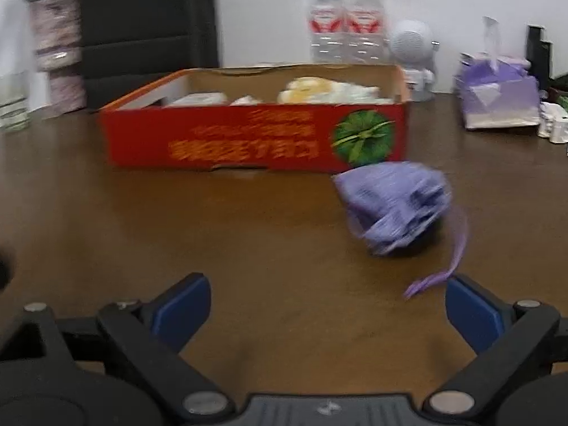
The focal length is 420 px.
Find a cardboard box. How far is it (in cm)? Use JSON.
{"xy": [330, 138], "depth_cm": 39.6}
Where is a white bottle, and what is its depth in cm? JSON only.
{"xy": [328, 13], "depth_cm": 65.0}
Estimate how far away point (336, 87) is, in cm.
54.6
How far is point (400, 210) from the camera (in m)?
0.268
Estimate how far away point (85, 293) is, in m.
0.244
